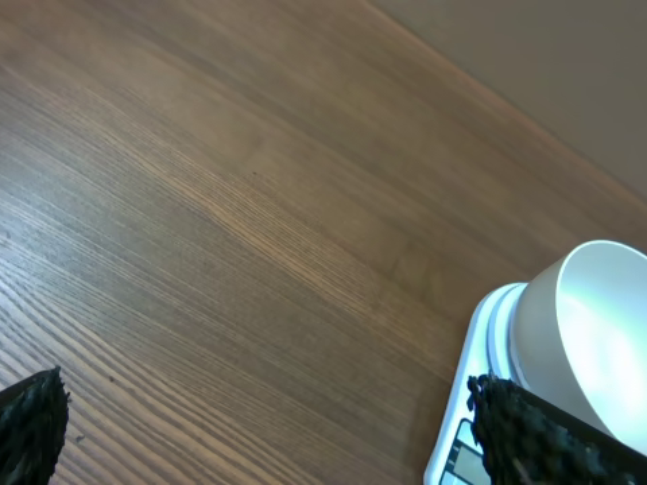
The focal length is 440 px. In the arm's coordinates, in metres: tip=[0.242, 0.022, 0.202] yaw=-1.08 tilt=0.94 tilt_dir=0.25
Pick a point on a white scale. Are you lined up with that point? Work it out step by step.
White scale: at (492, 324)
Where the gripper would land if lowered straight down: (173, 432)
Offset right in the image: about 0.244 m
Offset up in the image: about 0.086 m
Image right, in the arm's axes = (cos(yaw), sin(yaw)) = (cos(-1.08), sin(-1.08)) = (0.471, -0.882)
Image up, in the arm's axes = (-sin(yaw), cos(yaw)) = (0.882, 0.471)
Move = offset right * image right + offset up * image up = 0.244 * (0.471, -0.882) + 0.086 * (0.882, 0.471) = (0.191, -0.175) m
New position = tip + move = (0.242, 0.022) + (0.191, -0.175) = (0.433, -0.153) m
Length of the move = sqrt(0.191^2 + (-0.175)^2) = 0.259 m
Lined up (within 0.02 m)? 0.259 >= 0.02, so no
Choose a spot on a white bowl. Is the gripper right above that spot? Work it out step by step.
White bowl: at (609, 330)
Where the gripper would land if lowered straight down: (173, 432)
Offset right in the image: about 0.357 m
Offset up in the image: about 0.086 m
Image right, in the arm's axes = (cos(yaw), sin(yaw)) = (cos(-1.08), sin(-1.08)) = (0.471, -0.882)
Image up, in the arm's axes = (-sin(yaw), cos(yaw)) = (0.882, 0.471)
Move = offset right * image right + offset up * image up = 0.357 * (0.471, -0.882) + 0.086 * (0.882, 0.471) = (0.244, -0.274) m
New position = tip + move = (0.242, 0.022) + (0.244, -0.274) = (0.486, -0.252) m
Length of the move = sqrt(0.244^2 + (-0.274)^2) = 0.367 m
Lined up (within 0.02 m)? 0.367 >= 0.02, so no
